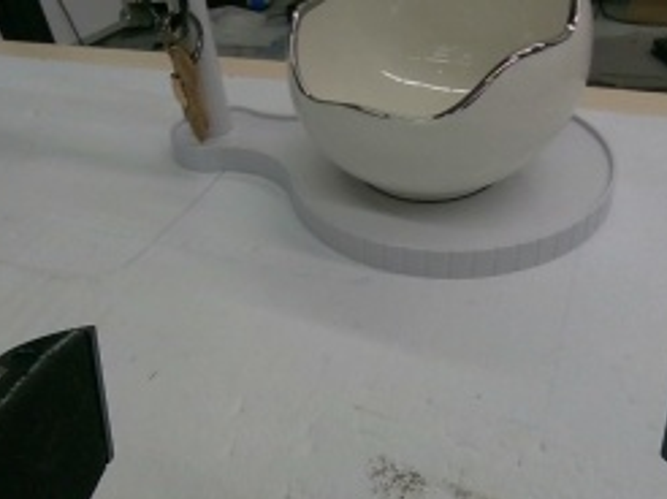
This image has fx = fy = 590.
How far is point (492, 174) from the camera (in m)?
0.256
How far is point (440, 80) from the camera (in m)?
0.311
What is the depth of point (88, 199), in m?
0.343
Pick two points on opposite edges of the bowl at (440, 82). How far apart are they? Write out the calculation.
True size ≈ 12.0 cm
Edge pixels: (294, 100), (576, 100)
Size in pixels = 576 − 294 = 282 px
